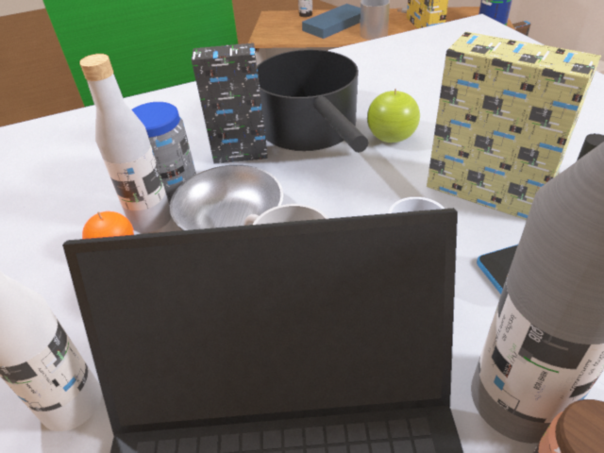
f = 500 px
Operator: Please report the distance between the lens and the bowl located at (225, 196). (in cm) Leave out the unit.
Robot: 71.2
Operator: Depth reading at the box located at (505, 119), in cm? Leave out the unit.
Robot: 58.4
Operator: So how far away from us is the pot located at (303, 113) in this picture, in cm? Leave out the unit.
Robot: 74.6
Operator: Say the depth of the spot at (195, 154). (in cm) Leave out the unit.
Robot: 80.6
